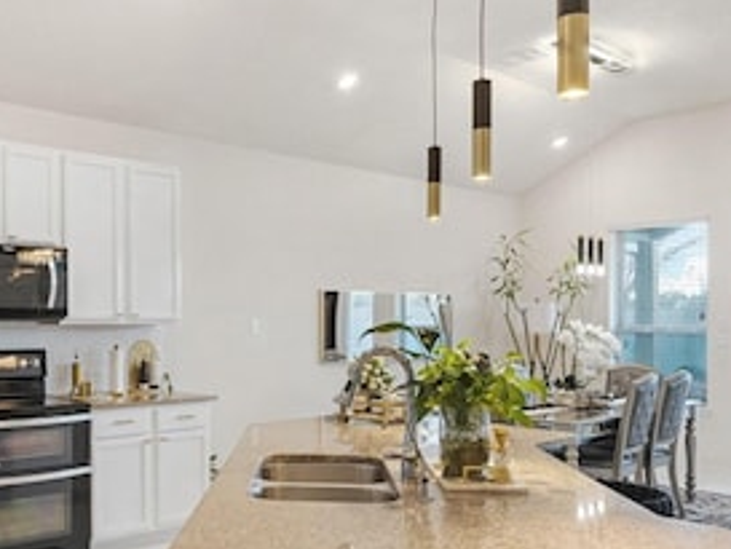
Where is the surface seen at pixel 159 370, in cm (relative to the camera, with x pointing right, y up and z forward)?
(-145, -67, 524)

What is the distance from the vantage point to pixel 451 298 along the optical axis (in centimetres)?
796

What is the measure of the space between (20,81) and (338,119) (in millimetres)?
2515

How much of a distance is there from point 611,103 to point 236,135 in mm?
3409

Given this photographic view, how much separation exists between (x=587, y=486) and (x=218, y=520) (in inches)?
45.3

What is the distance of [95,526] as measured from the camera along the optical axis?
165 inches

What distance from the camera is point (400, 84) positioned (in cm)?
606

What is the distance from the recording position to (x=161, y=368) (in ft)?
17.5

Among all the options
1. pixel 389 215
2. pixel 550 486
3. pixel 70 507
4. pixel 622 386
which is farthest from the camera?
pixel 389 215

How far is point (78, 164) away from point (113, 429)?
63.6 inches

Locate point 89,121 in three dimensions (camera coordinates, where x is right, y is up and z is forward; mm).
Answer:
(-1890, 1038, 5142)

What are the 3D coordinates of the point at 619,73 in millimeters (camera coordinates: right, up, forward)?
(1864, 1511, 6570)

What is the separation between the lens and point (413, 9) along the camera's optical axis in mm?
4947

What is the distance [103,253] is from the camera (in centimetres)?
467

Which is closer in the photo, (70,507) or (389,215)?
(70,507)

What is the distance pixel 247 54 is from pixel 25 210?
1768 millimetres

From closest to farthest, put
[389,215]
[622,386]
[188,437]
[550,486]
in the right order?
[550,486]
[188,437]
[622,386]
[389,215]

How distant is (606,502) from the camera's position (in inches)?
86.2

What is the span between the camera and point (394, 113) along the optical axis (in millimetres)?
6446

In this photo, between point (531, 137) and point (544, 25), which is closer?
point (544, 25)

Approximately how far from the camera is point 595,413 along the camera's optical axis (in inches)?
186

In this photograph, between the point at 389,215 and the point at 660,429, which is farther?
the point at 389,215

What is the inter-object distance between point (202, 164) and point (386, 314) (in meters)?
2.26
